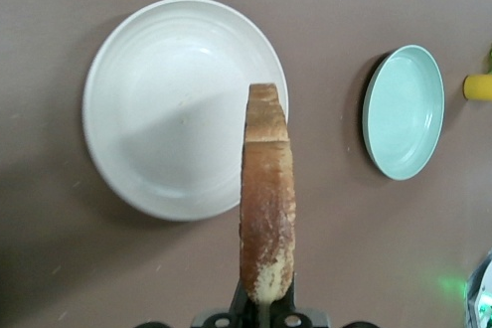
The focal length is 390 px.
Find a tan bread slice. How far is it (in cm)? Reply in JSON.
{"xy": [268, 201], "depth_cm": 12.4}
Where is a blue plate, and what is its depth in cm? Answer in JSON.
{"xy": [403, 109], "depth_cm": 61.0}
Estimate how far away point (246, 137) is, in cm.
14.4
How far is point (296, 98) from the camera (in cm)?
46.6
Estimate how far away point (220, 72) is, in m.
0.381
